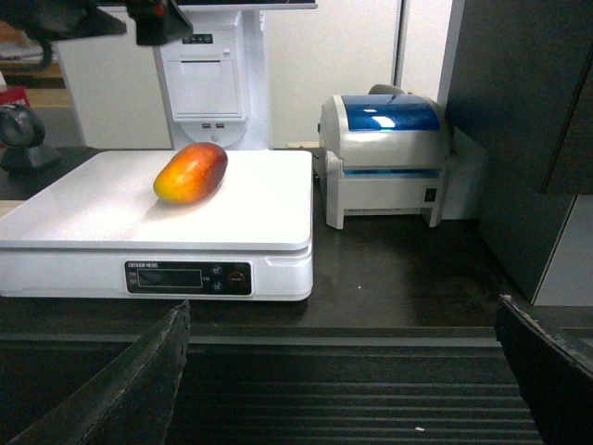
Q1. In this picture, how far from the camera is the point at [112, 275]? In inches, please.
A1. It's about 15.2 inches away.

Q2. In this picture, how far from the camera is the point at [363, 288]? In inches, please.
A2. It's about 17.5 inches away.

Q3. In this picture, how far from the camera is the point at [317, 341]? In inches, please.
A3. It's about 15.7 inches away.

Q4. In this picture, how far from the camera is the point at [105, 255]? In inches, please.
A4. It's about 15.0 inches away.

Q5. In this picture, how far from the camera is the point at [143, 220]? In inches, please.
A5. It's about 16.1 inches away.

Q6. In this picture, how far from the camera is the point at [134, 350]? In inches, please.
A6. It's about 3.1 inches away.

